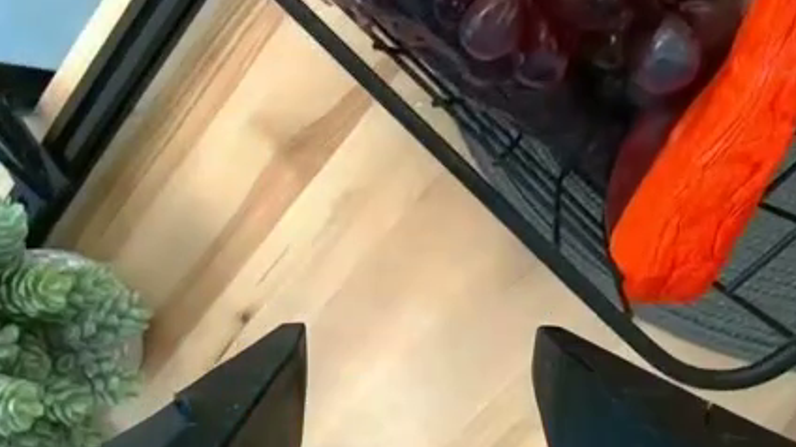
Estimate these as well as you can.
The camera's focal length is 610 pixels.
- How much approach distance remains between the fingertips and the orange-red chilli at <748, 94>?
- 7.0 cm
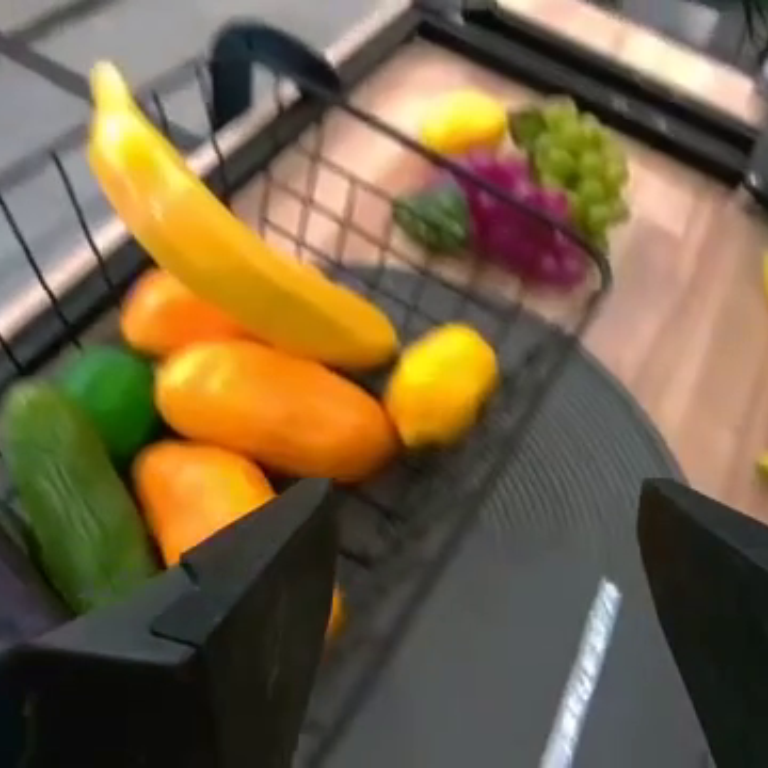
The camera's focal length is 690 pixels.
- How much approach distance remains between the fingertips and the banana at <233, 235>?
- 19.2 cm
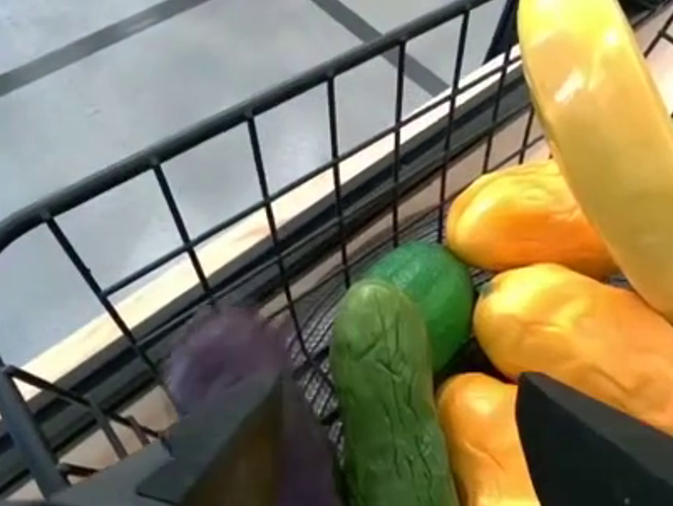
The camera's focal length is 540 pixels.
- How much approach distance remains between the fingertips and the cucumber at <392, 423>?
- 5.2 cm
